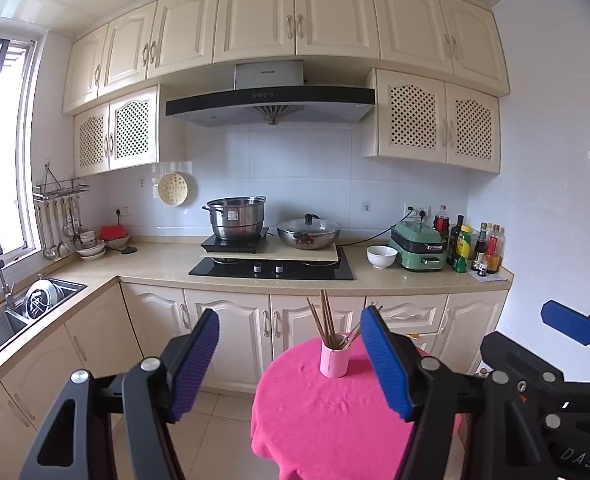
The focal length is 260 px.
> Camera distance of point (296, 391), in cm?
61.9 cm.
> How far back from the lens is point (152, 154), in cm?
118.4 cm.
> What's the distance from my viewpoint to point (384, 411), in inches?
20.8 in.
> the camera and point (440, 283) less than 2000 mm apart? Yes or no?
Yes.
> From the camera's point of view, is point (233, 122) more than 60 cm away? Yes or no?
Yes.
